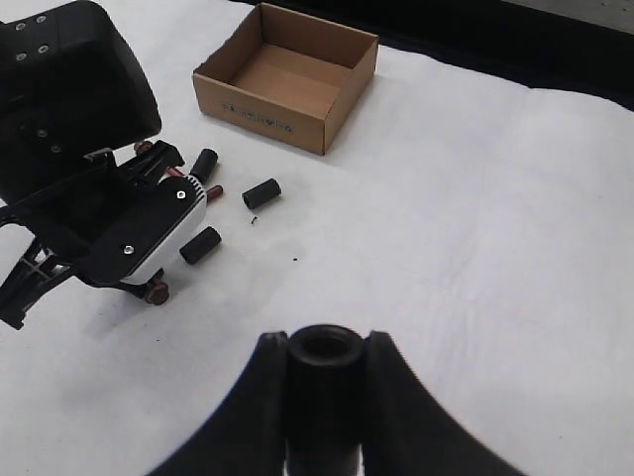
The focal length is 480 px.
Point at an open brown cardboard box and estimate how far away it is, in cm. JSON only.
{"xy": [263, 115], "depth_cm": 46.5}
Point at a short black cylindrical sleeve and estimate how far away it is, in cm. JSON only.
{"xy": [322, 392], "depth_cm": 10.0}
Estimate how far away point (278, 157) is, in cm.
47.3
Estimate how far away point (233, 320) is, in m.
0.387
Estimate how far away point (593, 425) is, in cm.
34.8
